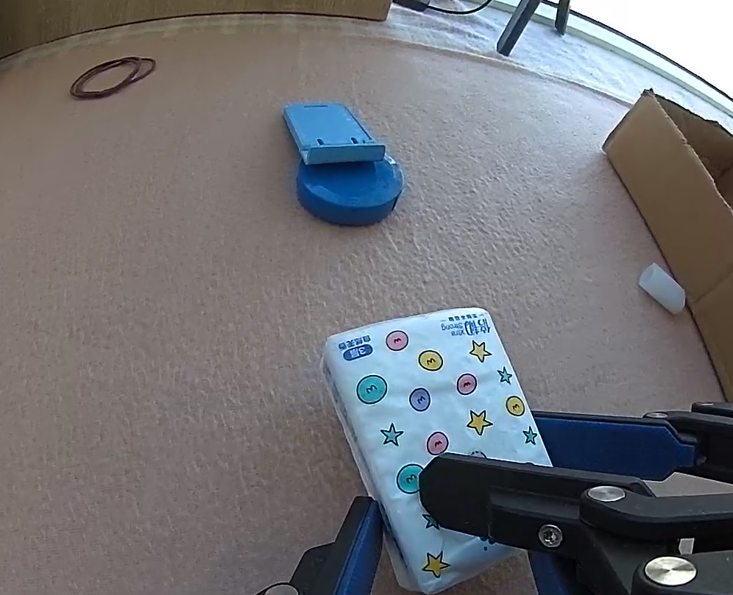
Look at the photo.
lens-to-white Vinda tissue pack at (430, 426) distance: 11.6 cm.
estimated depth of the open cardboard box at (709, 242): 21.2 cm.
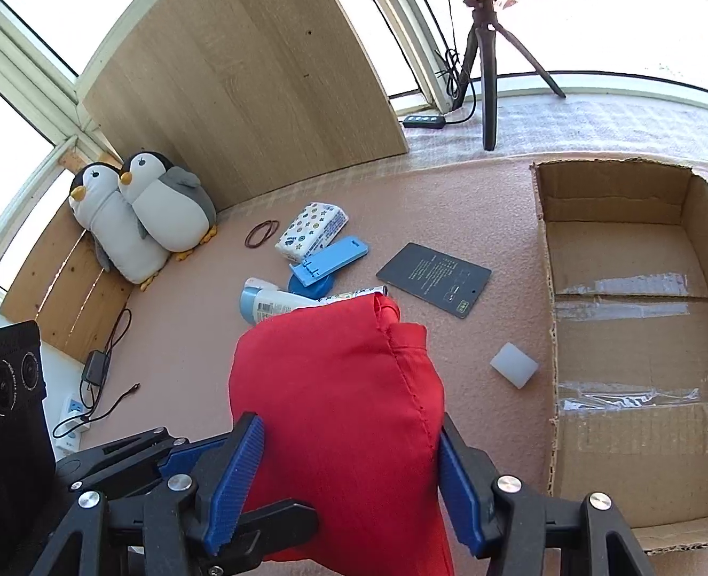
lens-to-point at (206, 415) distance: 31.5 cm.
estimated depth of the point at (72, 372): 49.1 cm.
